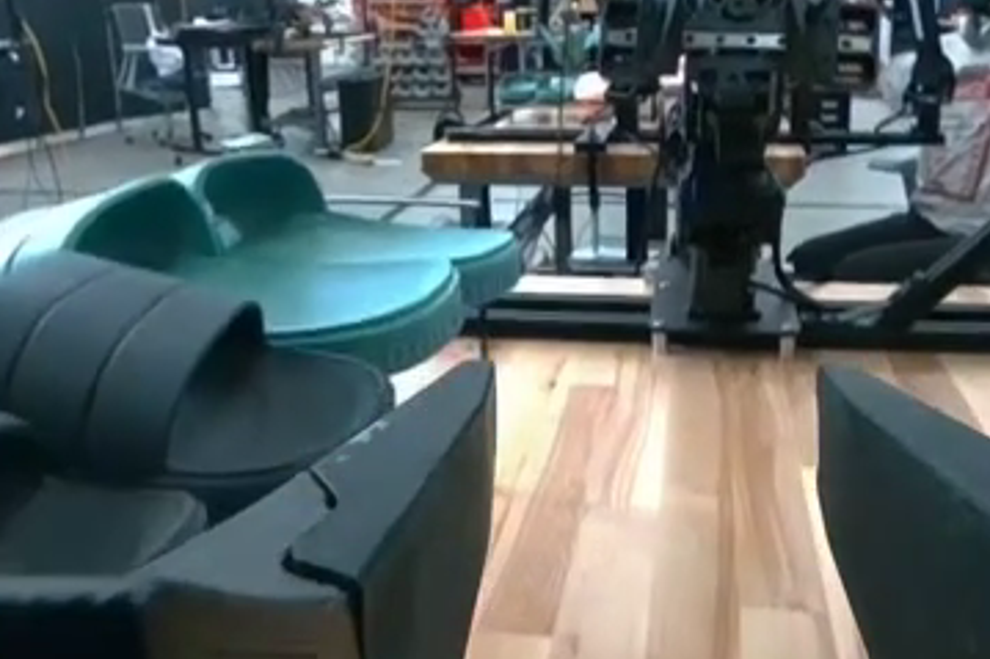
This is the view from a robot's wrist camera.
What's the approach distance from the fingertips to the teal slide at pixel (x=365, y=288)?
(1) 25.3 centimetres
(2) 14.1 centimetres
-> 1
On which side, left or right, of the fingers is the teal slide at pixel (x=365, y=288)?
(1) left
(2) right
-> 1
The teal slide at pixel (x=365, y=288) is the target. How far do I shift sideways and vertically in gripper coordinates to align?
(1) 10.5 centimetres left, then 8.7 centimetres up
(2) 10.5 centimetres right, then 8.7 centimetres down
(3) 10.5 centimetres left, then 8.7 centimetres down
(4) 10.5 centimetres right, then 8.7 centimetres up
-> 3
